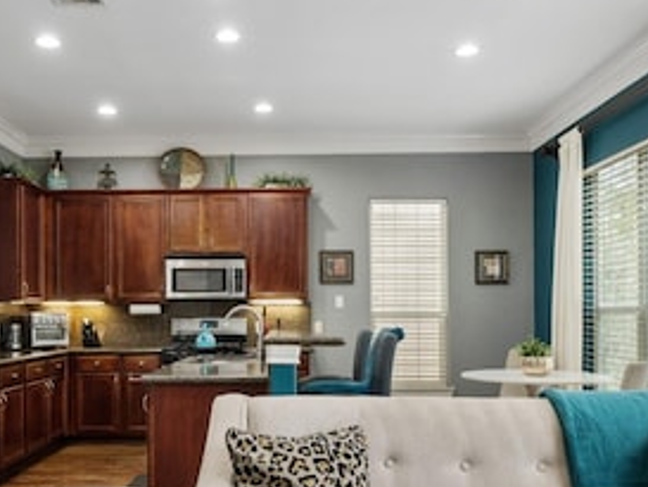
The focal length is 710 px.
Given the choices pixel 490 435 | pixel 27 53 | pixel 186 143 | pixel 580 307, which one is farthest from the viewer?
pixel 186 143

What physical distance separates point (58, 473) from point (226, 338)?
2.01 m

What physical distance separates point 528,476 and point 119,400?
4.76 m

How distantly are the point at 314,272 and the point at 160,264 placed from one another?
4.75ft

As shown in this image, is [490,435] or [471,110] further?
[471,110]

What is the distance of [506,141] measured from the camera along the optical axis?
6.89 m

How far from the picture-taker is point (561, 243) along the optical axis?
5873mm

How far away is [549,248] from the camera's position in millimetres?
6466

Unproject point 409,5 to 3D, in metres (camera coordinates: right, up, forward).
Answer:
(0.44, 1.24, 4.03)

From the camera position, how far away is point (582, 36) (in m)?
4.58

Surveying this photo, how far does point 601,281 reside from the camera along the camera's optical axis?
5.48 m

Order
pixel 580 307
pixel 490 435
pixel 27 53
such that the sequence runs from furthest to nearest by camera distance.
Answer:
pixel 580 307 → pixel 27 53 → pixel 490 435

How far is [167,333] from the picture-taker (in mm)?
6736

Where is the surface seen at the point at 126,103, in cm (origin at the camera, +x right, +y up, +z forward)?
(-156, 107, 562)

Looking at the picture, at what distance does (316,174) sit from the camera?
681 cm

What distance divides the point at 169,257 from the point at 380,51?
2.84 meters

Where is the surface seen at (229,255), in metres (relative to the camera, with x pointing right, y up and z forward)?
(-0.88, -0.13, 6.46)

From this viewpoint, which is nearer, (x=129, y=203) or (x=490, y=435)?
(x=490, y=435)

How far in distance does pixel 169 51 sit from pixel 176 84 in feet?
2.13

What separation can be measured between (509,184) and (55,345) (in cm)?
443

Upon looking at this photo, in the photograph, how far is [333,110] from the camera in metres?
5.97

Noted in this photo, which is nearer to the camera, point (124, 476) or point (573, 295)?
point (124, 476)

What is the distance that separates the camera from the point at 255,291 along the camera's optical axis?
6.51 metres
